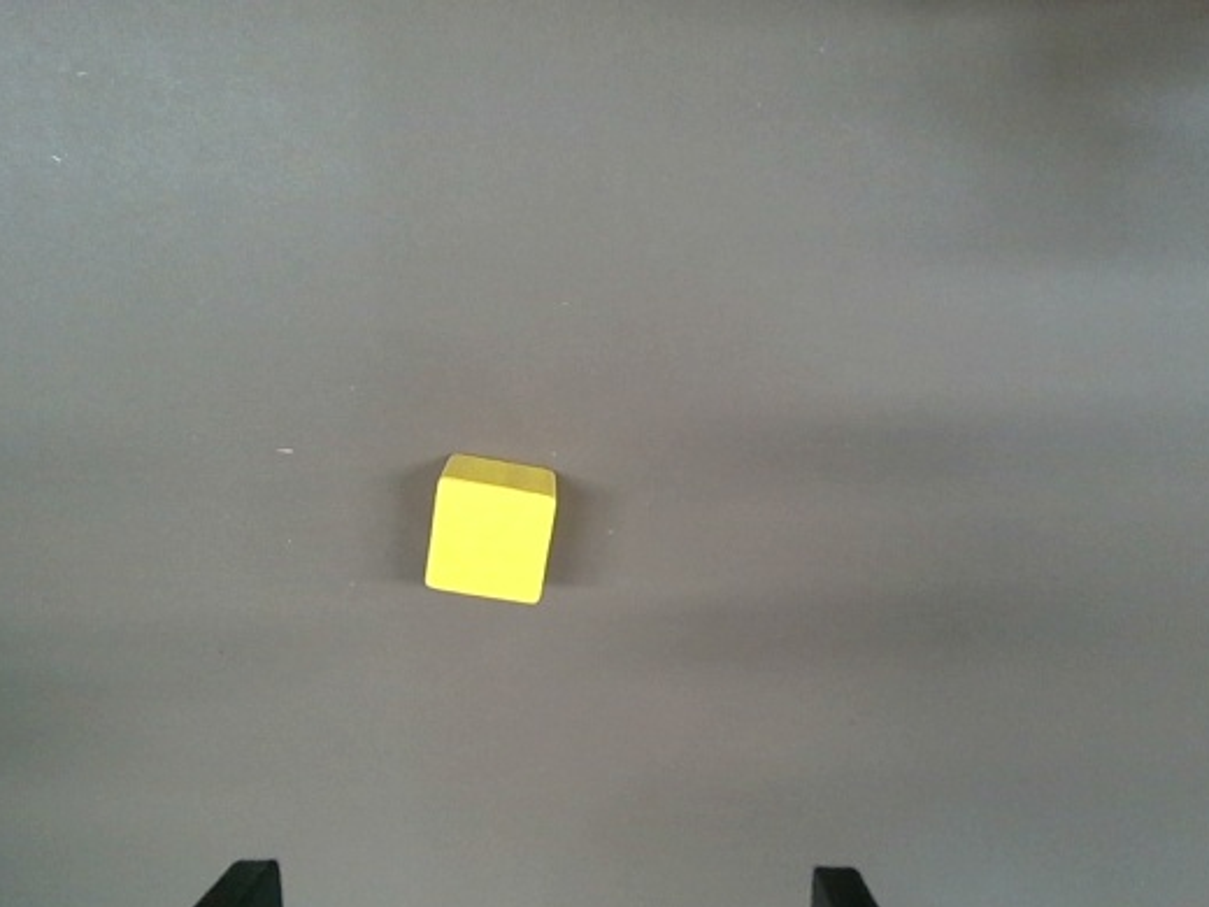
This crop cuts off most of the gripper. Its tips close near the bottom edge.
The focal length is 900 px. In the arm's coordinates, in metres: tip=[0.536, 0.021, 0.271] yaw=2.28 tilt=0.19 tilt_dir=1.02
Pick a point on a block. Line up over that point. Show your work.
Block: at (494, 529)
Spot straight below the gripper: (549, 546)
Gap right in the picture ≈ -0.023 m
Gap up in the picture ≈ 0.009 m
Picture right, in the arm's axes = (cos(yaw), sin(yaw)) = (cos(2.28), sin(2.28)) = (-0.651, 0.759)
Picture up, in the arm's axes = (-sin(yaw), cos(yaw)) = (-0.759, -0.651)
Move = gap right × picture right + gap up × picture up = -0.023 × (-0.651, 0.759) + 0.009 × (-0.759, -0.651) = (0.008, -0.023) m
Goal = tip + move = (0.536, 0.021) + (0.008, -0.023) = (0.544, -0.002) m
Distance to move = √(0.008² + (-0.023)²) = 0.024 m
Already lined up (within 0.02 m)? 0.024 ≥ 0.02, so no
